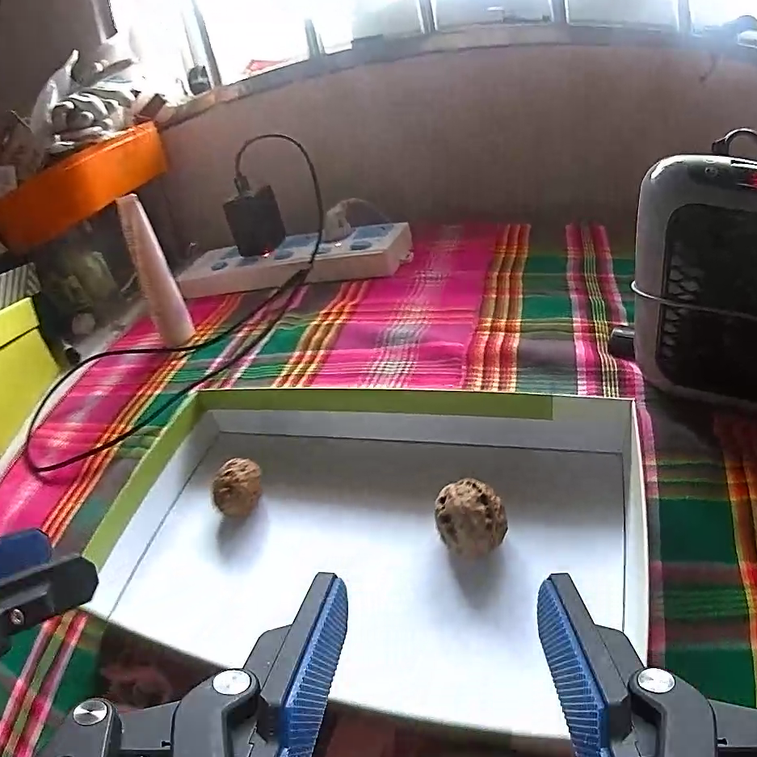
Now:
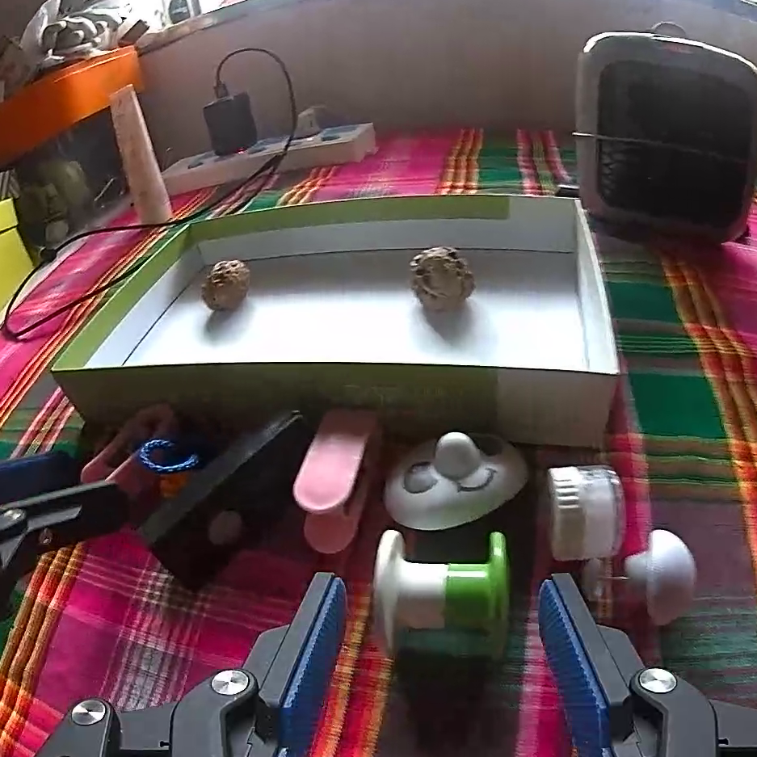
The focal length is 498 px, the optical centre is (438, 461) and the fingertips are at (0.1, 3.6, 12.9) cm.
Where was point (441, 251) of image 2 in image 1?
[470, 495]
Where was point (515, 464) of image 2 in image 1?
out of view
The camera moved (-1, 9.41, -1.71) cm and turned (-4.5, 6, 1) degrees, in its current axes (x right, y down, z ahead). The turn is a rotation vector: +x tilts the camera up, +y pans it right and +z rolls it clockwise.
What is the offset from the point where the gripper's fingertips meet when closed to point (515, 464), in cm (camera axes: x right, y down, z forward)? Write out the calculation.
Same point in image 1: out of view, so can't triangulate
Depth by eye: about 15.0 cm
Right of the camera = (x - centre x) * depth / focal length = (515 - 438) * 15.0 / 498 = 2.3 cm
Down from the camera = (y - centre y) * depth / focal length = (464 - 461) * 15.0 / 498 = 0.1 cm
Offset = (right, down, depth) - fingertips = (2.3, 0.1, 15.0) - (0.1, 3.6, 12.9) = (2.2, -3.5, 2.1) cm
Would the fingertips close on that exact spot? no
